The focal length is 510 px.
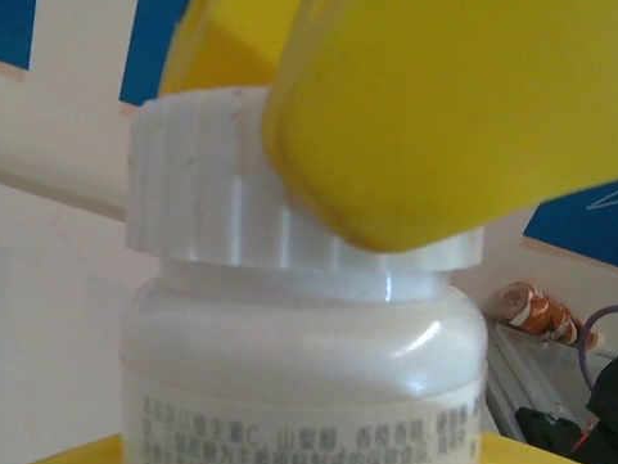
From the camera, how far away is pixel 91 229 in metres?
0.56

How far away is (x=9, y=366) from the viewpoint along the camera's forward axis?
0.34 m

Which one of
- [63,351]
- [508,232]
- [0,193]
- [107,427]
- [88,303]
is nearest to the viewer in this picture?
[107,427]

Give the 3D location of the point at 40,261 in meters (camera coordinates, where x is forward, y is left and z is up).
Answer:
(0.470, 0.258, -0.028)

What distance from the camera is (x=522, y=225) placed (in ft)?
2.20

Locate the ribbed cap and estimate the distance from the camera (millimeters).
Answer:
[219, 180], 49 millimeters

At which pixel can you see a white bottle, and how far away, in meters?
(294, 386), 0.048 meters

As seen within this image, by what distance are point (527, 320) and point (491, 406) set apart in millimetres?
177

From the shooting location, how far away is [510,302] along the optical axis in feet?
2.23

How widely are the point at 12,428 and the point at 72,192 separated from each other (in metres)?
0.40

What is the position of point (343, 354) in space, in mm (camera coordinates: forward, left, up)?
(49, -3, -12)

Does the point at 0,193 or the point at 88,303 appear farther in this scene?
the point at 0,193

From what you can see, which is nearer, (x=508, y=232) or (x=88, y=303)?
(x=88, y=303)

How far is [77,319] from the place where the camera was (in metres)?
0.41

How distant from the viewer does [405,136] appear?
4.2cm

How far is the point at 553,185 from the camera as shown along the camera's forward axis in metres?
0.04

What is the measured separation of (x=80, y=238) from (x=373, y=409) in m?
0.55

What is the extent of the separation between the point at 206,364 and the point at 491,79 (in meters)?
0.04

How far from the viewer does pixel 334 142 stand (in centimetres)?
4.3
